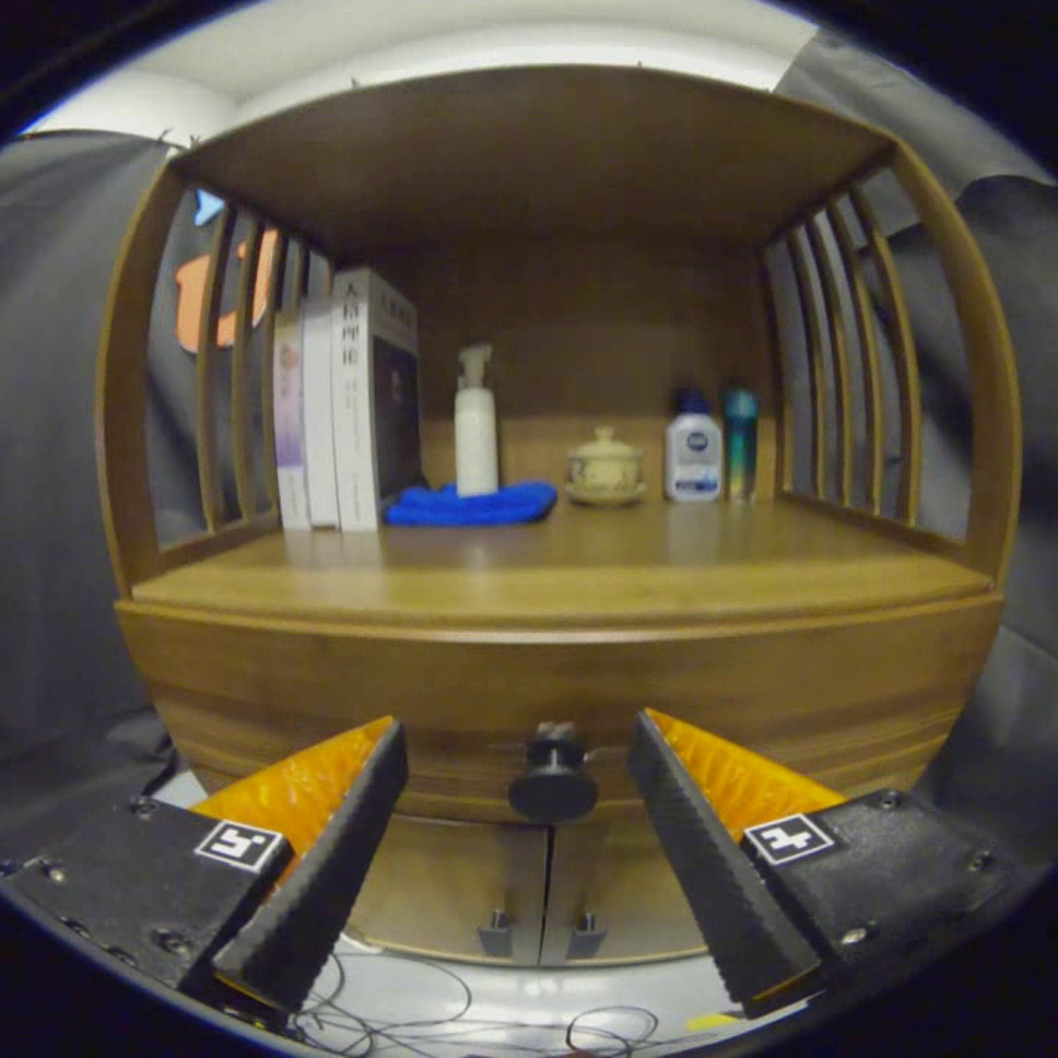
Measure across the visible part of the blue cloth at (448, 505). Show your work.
Physical size ≈ 14.6 cm
Opposite edges: (388, 508), (554, 502)
Apparent size = sqrt((554 - 388)^2 + (508 - 502)^2) = 166 px
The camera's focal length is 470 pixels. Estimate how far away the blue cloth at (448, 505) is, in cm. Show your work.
Depth = focal length * physical size / apparent size = 470 * 14.6 / 166 = 41.3 cm
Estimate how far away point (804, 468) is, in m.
0.432
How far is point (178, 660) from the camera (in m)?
0.204
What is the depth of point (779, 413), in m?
0.463
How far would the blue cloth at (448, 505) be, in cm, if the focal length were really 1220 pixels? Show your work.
Depth = focal length * physical size / apparent size = 1220 * 14.6 / 166 = 107.3 cm
